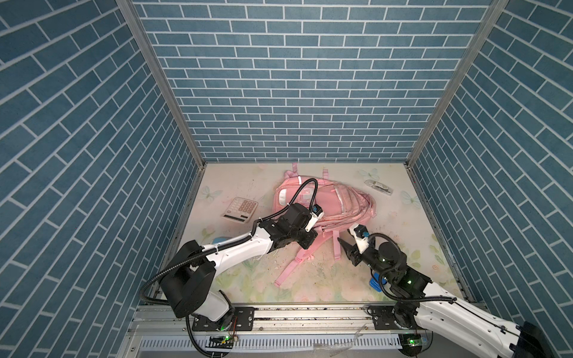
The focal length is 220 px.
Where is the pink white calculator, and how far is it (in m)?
(240, 209), 1.011 m
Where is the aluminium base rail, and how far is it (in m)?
(268, 322), 0.755 m
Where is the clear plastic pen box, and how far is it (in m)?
(381, 187), 1.114 m
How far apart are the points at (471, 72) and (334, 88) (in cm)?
52.6
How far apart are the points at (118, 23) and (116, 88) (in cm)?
21.5
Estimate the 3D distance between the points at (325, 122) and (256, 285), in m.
0.78
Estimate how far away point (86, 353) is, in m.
0.59
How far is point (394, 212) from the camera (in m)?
1.04
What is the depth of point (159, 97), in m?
0.91
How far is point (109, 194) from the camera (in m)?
0.66
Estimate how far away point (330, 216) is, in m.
0.86
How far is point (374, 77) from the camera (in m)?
0.91
